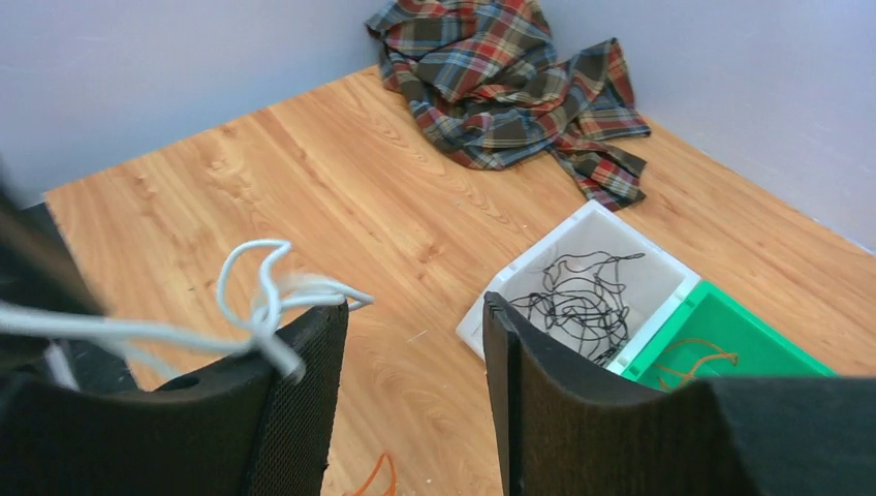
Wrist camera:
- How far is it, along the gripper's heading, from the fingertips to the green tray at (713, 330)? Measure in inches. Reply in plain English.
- Roughly 4.6 inches ahead of the tips.
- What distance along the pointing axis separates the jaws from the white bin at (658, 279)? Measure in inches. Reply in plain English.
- Looks like 6.2 inches.
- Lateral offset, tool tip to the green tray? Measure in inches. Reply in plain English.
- 10.0 inches to the right.
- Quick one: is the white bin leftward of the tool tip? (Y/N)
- N
